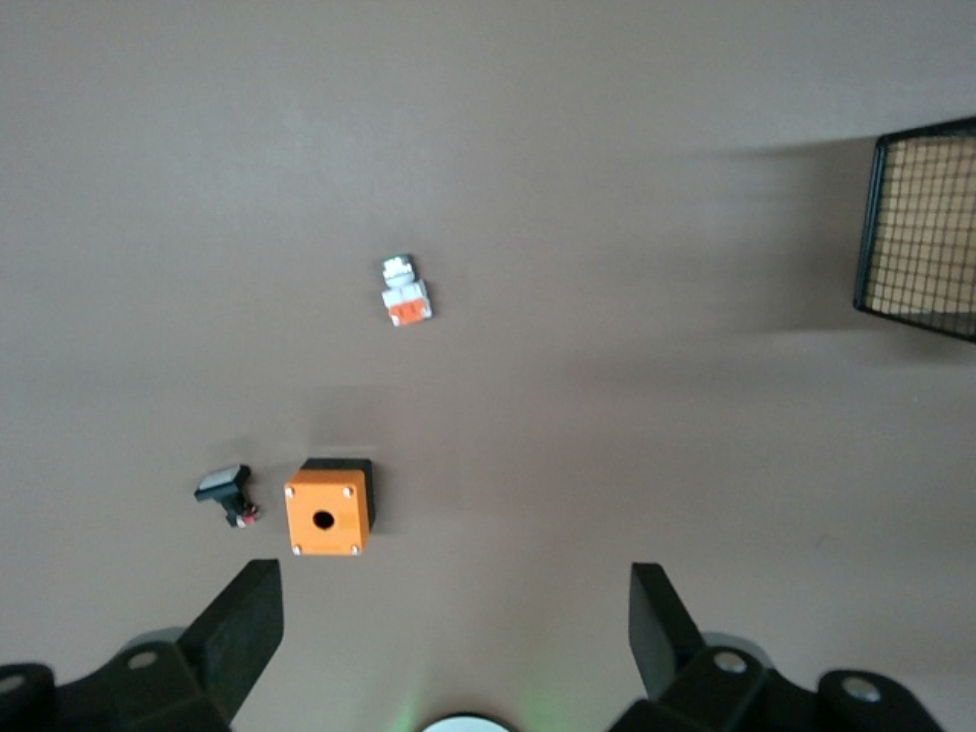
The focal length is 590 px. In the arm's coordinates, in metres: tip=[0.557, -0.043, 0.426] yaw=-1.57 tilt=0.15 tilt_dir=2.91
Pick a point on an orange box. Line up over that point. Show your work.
Orange box: at (330, 507)
Spot straight below the gripper: (497, 333)
Gap right in the image ≈ -0.164 m
Gap up in the image ≈ -0.159 m
Image right, in the arm's axes = (cos(yaw), sin(yaw)) = (cos(-1.57), sin(-1.57)) = (0.001, -1.000)
Image up, in the arm's axes = (-sin(yaw), cos(yaw)) = (1.000, 0.001)
Move = gap right * image right + gap up * image up = -0.164 * (0.001, -1.000) + (-0.159) * (1.000, 0.001) = (-0.159, 0.164) m
Target = tip + move = (0.557, -0.043) + (-0.159, 0.164) = (0.398, 0.121) m
Length of the move = sqrt((-0.159)^2 + 0.164^2) = 0.228 m
Lined up to begin with (within 0.02 m)? 0.228 >= 0.02, so no
